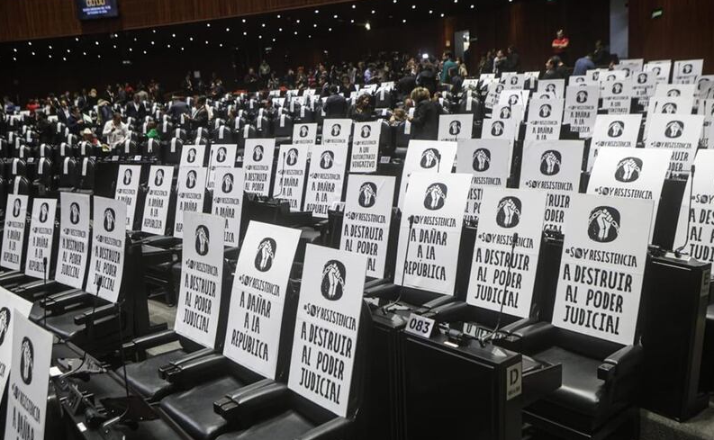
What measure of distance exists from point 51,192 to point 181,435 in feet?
19.3

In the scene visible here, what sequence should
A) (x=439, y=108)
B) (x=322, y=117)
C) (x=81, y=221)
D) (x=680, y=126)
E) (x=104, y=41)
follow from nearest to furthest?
(x=81, y=221) < (x=680, y=126) < (x=439, y=108) < (x=322, y=117) < (x=104, y=41)

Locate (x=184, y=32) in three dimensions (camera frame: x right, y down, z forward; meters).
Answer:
(-6.13, -6.64, 22.54)

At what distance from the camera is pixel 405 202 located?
3.66 m

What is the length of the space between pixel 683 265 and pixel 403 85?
10.5 m

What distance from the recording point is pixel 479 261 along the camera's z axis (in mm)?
3225

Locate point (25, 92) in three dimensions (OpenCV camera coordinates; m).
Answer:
(-13.87, -5.34, 26.57)

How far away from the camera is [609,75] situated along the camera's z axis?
33.0 ft

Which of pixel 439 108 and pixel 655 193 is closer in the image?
pixel 655 193

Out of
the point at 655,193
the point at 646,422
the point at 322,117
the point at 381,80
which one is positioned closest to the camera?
the point at 646,422

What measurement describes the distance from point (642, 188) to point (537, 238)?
1.10 m

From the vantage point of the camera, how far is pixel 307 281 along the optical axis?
8.46 feet

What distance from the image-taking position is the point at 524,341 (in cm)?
284

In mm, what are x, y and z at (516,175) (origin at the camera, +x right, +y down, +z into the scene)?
(1430, -402, 5624)

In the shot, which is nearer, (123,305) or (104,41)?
(123,305)

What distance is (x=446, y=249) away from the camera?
3.42m

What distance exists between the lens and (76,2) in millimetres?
21466

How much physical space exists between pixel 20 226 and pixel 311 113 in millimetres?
6891

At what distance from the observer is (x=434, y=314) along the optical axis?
7.88 ft

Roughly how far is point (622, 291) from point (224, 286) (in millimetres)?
1883

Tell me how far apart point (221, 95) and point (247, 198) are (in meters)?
16.2

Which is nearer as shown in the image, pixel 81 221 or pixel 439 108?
pixel 81 221

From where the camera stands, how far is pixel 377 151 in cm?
666
